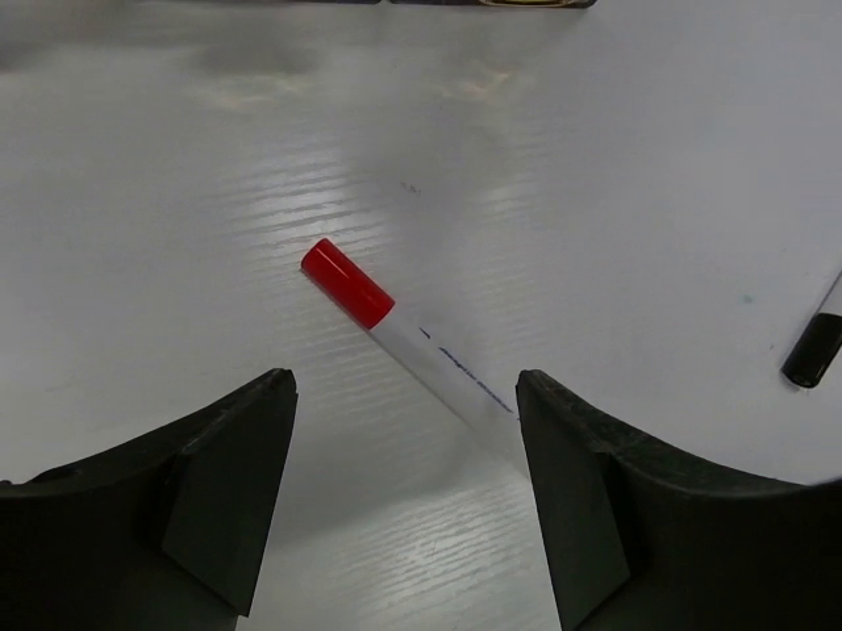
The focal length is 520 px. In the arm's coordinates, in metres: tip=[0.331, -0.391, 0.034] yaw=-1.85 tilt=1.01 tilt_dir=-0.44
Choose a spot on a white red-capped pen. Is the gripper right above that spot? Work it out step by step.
White red-capped pen: at (395, 345)
Spot straight below the gripper: (393, 378)
Offset right in the picture ≈ 0.001 m
Offset up in the picture ≈ 0.011 m
Picture right, in the arm's axes = (cos(yaw), sin(yaw)) = (cos(-1.85), sin(-1.85)) = (-0.276, -0.961)
Picture up, in the arm's axes = (-sin(yaw), cos(yaw)) = (0.961, -0.276)
Move = offset right × picture right + offset up × picture up = 0.001 × (-0.276, -0.961) + 0.011 × (0.961, -0.276) = (0.010, -0.004) m
Target = tip + move = (0.331, -0.391) + (0.010, -0.004) = (0.341, -0.395) m
Length of the move = √(0.010² + (-0.004)²) = 0.011 m
Lined up (within 0.02 m)? 0.011 < 0.02, so yes
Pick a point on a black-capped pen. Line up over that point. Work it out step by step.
Black-capped pen: at (812, 349)
Spot straight below the gripper: (393, 378)
Offset right in the picture ≈ 0.167 m
Offset up in the picture ≈ 0.010 m
Picture right, in the arm's axes = (cos(yaw), sin(yaw)) = (cos(-1.85), sin(-1.85)) = (-0.276, -0.961)
Picture up, in the arm's axes = (-sin(yaw), cos(yaw)) = (0.961, -0.276)
Move = offset right × picture right + offset up × picture up = 0.167 × (-0.276, -0.961) + 0.010 × (0.961, -0.276) = (-0.036, -0.163) m
Target = tip + move = (0.331, -0.391) + (-0.036, -0.163) = (0.295, -0.554) m
Length of the move = √((-0.036)² + (-0.163)²) = 0.167 m
Lined up to begin with (within 0.02 m)? 0.167 ≥ 0.02, so no
